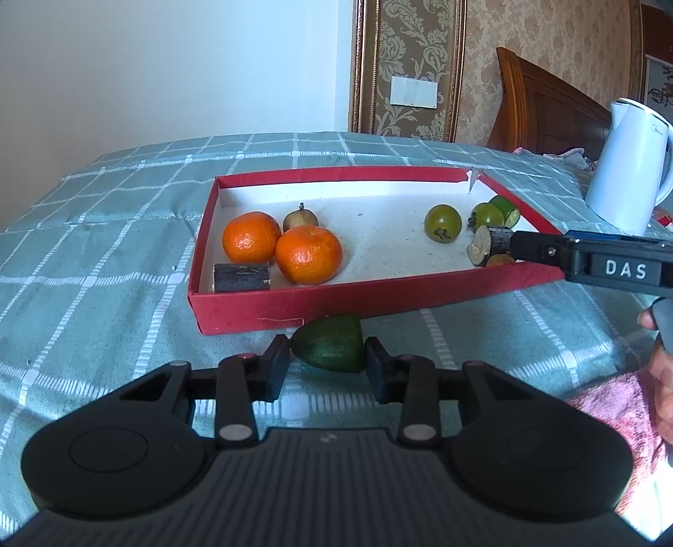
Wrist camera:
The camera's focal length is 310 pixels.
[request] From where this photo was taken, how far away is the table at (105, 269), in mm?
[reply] approx. 223 millimetres
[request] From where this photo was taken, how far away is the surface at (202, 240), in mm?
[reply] approx. 213 millimetres
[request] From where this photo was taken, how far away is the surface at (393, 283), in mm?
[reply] approx. 176 millimetres
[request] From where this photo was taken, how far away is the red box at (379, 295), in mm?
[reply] approx. 180 millimetres
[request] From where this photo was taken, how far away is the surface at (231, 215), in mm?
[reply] approx. 298 millimetres
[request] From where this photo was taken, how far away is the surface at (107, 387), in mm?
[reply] approx. 135 millimetres
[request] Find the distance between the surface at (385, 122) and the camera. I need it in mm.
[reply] approx. 848 millimetres
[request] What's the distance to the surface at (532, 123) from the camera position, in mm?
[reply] approx. 955 millimetres
